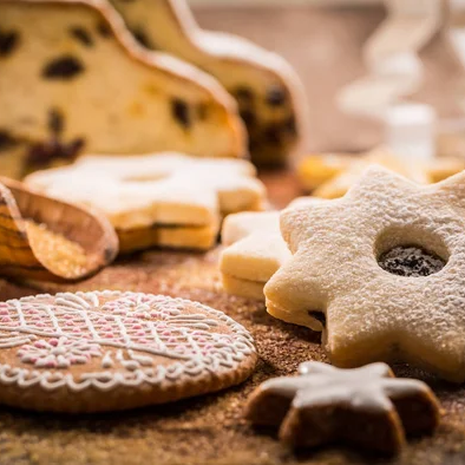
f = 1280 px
> Estimate the true distance between the jam filling in cookie hole at column 411, row 253 and the round gingerbread cookie at column 93, row 352. Use m.
0.078 metres
> How far away does the jam filling in cookie hole at column 411, row 253 sit from the point where this was shot, in m?
0.297 metres
> How far is the spot at column 314, row 386 located from the spot at column 399, row 315, in m?
0.034 metres
> Estimate the camera's range to the round gingerbread cookie at column 93, row 352. Use m.
0.276 metres
> Estimate the distance between the camera and the spot at column 314, row 386. Use m.
0.254 metres
> What's the camera depth reading for the spot at column 407, row 312, in m?
0.278 metres
